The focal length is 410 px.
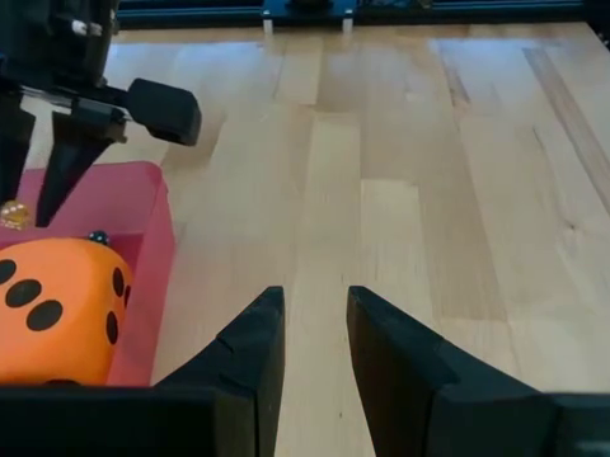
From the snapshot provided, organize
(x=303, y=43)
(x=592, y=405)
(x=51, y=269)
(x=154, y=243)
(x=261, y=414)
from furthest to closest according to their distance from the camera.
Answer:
(x=303, y=43) → (x=154, y=243) → (x=51, y=269) → (x=261, y=414) → (x=592, y=405)

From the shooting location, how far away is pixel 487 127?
1.450 ft

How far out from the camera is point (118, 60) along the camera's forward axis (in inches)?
21.14

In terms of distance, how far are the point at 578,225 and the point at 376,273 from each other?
0.595 feet

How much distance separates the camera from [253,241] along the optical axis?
340 mm

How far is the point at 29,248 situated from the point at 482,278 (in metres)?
0.310

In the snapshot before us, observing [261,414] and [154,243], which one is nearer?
[261,414]

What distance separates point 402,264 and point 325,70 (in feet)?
0.964

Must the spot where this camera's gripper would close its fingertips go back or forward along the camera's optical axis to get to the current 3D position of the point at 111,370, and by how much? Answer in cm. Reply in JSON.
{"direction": "forward", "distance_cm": 8.8}

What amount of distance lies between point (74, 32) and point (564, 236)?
1.236 ft

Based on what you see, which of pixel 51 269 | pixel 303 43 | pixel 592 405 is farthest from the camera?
pixel 303 43

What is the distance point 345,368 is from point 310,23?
493 mm

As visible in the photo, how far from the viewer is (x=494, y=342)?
11.44 inches

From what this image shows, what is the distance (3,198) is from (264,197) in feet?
0.660

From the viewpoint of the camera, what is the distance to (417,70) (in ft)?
1.685

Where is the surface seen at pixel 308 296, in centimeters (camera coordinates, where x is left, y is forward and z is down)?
(-0.2, 30.9, 5.1)

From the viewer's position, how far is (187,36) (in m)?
0.577

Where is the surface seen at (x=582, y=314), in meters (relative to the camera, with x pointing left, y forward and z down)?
(-0.197, 0.307, 0.061)

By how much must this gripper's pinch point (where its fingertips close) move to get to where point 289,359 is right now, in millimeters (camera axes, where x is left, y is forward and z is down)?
(13, 167, 69)

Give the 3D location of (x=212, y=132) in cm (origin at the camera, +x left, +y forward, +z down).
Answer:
(9.9, 43.3, -10.2)

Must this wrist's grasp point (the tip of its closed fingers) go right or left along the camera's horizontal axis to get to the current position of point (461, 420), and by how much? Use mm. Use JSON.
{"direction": "right", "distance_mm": 19}

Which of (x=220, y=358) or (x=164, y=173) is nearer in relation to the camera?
(x=220, y=358)

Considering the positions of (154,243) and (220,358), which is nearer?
(220,358)

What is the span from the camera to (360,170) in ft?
1.304

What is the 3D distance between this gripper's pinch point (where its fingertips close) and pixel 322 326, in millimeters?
190

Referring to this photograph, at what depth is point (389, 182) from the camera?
38.8 centimetres

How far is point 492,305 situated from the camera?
310mm
